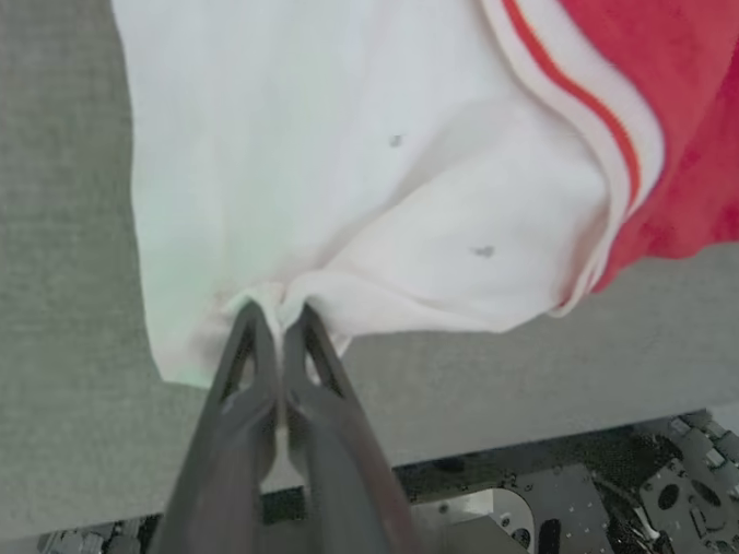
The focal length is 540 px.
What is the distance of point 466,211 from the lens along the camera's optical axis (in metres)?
0.129

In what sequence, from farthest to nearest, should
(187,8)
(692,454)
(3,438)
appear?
(692,454) > (3,438) > (187,8)

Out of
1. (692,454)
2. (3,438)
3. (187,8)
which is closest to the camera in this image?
(187,8)

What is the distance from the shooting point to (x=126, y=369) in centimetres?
13.0

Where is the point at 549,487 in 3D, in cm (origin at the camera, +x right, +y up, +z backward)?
(15.5, -18.5, -51.5)

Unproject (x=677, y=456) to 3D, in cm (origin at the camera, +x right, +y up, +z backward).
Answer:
(27.0, -15.8, -53.0)

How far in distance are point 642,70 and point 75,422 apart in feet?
0.534

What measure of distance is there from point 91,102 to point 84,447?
0.088 metres

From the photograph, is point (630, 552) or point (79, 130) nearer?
point (79, 130)

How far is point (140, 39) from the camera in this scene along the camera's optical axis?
0.099 m

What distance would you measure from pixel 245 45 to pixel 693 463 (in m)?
0.564

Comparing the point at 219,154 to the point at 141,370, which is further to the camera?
the point at 141,370

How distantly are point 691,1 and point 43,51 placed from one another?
0.150 meters

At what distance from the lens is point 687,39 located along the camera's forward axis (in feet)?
0.448

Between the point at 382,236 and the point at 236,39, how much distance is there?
0.171 feet

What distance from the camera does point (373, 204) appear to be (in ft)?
0.399

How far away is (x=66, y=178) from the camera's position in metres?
0.108

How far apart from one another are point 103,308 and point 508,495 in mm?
452

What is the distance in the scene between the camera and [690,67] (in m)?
0.139

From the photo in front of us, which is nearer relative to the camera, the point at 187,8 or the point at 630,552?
the point at 187,8

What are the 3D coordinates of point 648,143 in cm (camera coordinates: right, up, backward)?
(6.7, 3.3, -13.9)

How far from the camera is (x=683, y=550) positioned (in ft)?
1.768

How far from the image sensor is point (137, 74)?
10.1 cm
